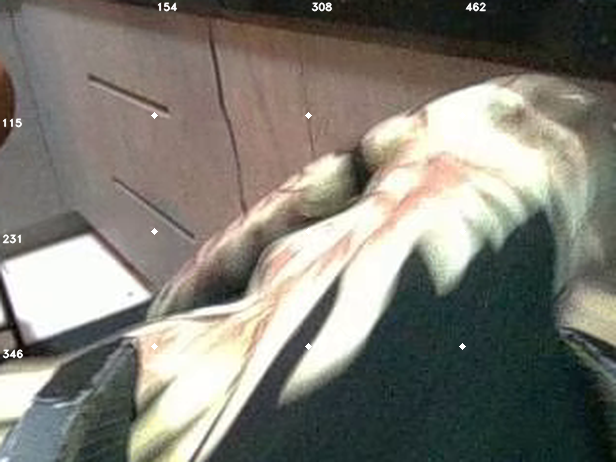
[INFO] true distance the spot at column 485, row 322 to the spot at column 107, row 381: 2 inches.
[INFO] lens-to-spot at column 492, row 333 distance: 4 inches.
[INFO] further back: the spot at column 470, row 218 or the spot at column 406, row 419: The spot at column 470, row 218.
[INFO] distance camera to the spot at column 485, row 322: 4 inches.
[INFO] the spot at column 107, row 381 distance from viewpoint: 4 inches.
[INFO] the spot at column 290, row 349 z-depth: 4 inches.
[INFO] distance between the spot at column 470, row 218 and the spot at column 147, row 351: 2 inches.
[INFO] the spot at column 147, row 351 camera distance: 5 inches.
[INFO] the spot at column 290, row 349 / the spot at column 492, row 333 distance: 1 inch.
